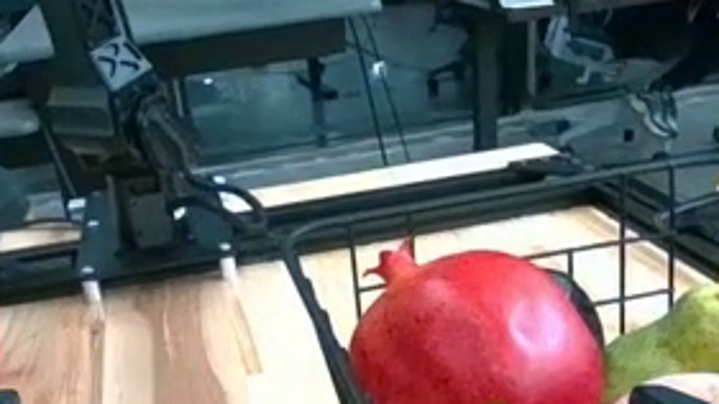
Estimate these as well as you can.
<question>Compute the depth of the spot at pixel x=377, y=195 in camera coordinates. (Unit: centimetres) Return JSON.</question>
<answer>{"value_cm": 73}</answer>
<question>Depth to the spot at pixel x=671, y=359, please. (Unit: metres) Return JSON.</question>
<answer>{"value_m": 0.34}</answer>
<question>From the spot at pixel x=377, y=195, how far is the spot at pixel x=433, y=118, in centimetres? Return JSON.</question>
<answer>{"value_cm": 308}</answer>
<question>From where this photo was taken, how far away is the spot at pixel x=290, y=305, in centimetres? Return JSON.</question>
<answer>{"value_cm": 58}</answer>
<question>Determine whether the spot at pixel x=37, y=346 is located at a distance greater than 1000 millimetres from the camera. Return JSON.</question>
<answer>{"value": false}</answer>
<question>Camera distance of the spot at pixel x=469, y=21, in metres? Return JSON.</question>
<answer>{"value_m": 2.55}</answer>
